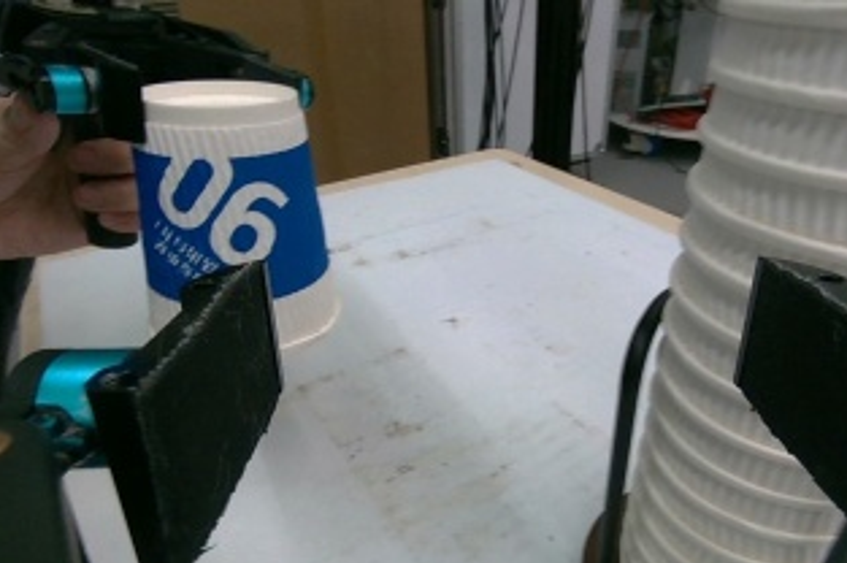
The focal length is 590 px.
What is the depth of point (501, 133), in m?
1.473
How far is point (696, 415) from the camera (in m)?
0.166
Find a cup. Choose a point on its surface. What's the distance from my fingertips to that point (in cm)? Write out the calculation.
Where the fingertips would meet: at (508, 358), depth ≈ 11.2 cm
Cup: at (225, 177), depth ≈ 19.9 cm
Ahead = object depth - fingertip depth = 19.9 - 11.2 = 8.7 cm
Right of the fingertips ≈ -8.9 cm
Down from the fingertips ≈ -5.6 cm
Straight-line distance = √(ahead² + right² + down²) = √(8.7² + (-8.9)² + (-5.6)²) = 13.6 cm
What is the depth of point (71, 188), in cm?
28.3
